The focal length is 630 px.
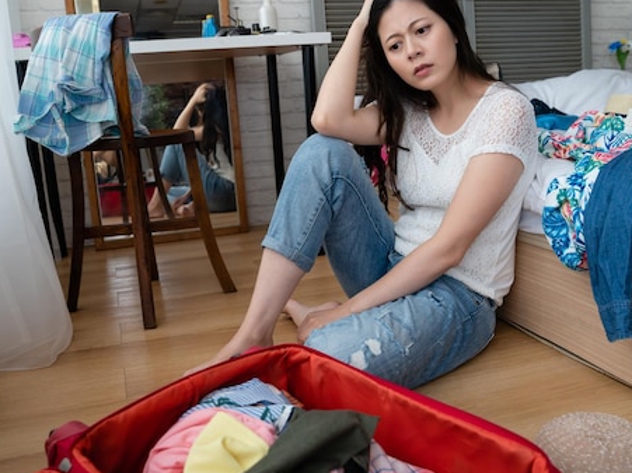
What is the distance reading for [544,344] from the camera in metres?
1.36

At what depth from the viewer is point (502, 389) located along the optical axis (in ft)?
3.83

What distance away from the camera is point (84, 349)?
1.45 m

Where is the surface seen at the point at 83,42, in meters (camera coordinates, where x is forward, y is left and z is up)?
(1.46, 0.55, 0.46)

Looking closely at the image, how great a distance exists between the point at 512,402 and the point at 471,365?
0.16 m

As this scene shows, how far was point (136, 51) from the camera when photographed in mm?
1918

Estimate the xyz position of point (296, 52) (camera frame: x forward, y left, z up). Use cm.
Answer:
(281, 9, 82)

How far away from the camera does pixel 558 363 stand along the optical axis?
50.1 inches

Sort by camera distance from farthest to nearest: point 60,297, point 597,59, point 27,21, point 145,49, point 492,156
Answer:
1. point 597,59
2. point 27,21
3. point 145,49
4. point 60,297
5. point 492,156

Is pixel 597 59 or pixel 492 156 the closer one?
pixel 492 156

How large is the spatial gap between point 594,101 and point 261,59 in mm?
1351

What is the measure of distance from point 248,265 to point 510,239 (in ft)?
3.69

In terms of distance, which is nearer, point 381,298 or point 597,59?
point 381,298

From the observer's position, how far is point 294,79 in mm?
2824

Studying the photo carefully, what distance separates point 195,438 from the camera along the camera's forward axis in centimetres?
67

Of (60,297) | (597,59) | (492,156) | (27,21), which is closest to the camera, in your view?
(492,156)

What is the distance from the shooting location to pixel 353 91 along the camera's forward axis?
125 cm

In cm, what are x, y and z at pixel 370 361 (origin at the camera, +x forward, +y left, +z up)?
(105, -9, -21)

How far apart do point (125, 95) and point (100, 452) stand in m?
1.05

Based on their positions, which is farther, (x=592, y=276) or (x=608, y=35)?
(x=608, y=35)

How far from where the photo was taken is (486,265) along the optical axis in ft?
3.94

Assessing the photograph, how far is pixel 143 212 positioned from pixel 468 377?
36.4 inches

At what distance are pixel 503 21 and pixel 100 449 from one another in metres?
2.93
